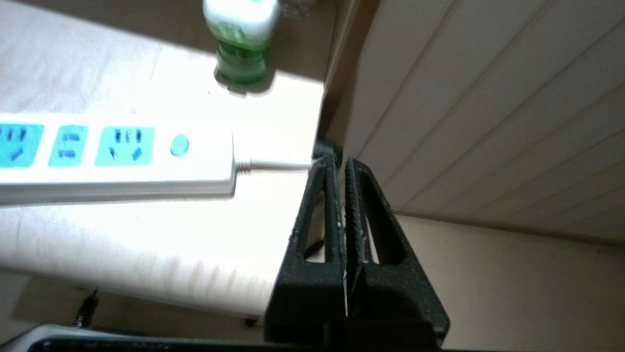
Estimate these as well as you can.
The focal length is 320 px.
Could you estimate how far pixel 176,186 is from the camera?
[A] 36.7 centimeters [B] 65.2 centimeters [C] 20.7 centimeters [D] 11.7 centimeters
C
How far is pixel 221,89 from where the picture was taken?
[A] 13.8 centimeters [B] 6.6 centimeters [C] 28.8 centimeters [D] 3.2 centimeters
C
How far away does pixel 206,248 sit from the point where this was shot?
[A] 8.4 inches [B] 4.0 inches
A
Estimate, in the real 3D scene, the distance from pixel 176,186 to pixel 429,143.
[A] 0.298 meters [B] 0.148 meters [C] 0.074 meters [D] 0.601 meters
D
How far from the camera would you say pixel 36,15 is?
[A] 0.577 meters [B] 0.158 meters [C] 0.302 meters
C
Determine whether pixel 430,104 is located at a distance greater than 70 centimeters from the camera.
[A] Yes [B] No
B
